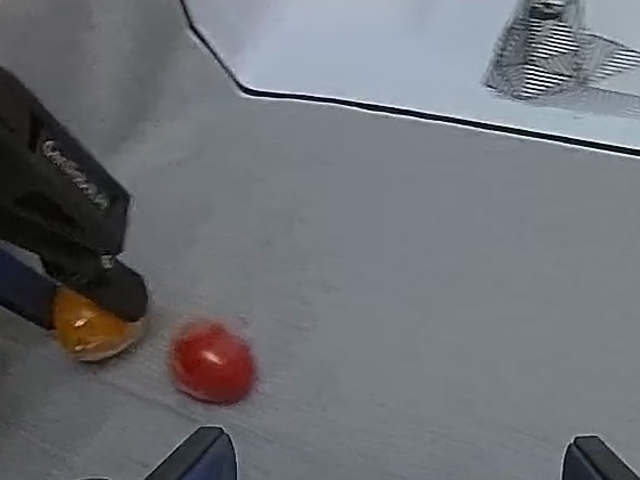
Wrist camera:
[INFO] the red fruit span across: 32 mm
